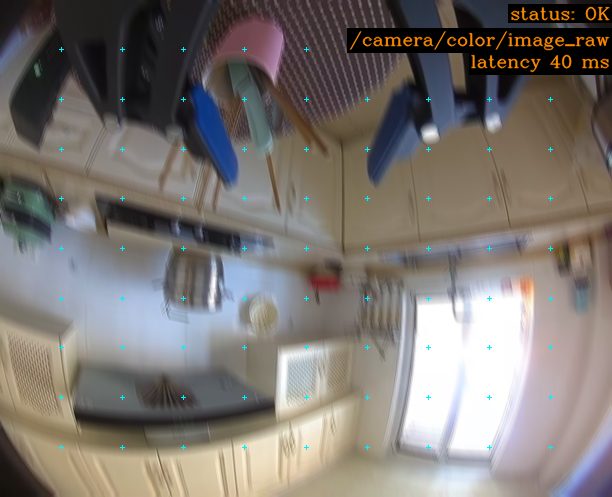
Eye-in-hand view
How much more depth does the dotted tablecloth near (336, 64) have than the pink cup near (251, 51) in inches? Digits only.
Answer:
3.8
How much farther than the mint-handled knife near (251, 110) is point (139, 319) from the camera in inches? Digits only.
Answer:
29.5
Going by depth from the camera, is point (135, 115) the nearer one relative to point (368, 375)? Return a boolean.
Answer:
True
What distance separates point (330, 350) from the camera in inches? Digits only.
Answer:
59.2
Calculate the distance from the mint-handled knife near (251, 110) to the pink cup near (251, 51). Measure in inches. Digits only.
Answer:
2.7
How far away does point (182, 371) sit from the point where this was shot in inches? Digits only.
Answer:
42.3
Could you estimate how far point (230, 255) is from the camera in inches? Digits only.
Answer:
39.8
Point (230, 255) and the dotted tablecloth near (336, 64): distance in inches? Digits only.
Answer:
35.0
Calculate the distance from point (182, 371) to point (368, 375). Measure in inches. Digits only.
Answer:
51.6
